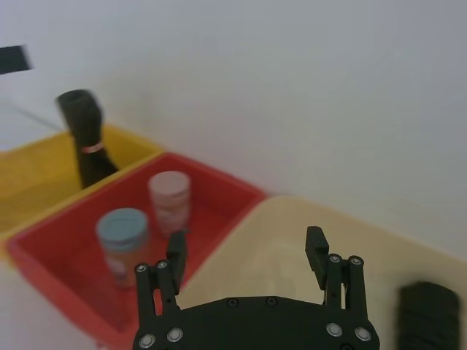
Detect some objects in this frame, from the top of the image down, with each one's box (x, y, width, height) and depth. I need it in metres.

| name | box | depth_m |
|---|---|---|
| black object | [56, 90, 61, 98] | 0.365 |
| yellow plastic bin | [0, 125, 163, 133] | 0.461 |
| red plastic bin | [7, 153, 258, 196] | 0.336 |
| jar with pink lid | [148, 171, 42, 67] | 0.352 |
| beige plastic bin | [177, 197, 290, 153] | 0.381 |
| jar with blue lid | [96, 208, 54, 79] | 0.287 |
| black object | [133, 227, 246, 123] | 0.087 |
| black object | [397, 281, 63, 69] | 0.283 |

